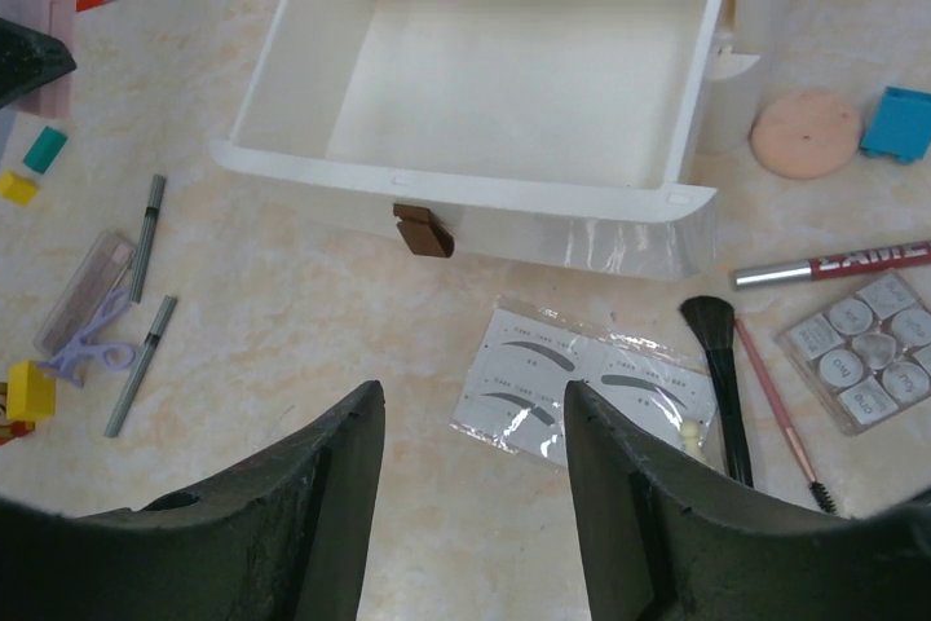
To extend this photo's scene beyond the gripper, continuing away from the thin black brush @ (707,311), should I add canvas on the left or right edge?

left

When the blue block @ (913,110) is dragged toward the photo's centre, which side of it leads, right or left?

left

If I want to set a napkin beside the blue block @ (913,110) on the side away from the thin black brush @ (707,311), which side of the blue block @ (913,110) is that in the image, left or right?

right

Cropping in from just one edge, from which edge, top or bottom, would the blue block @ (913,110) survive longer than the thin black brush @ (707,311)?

bottom

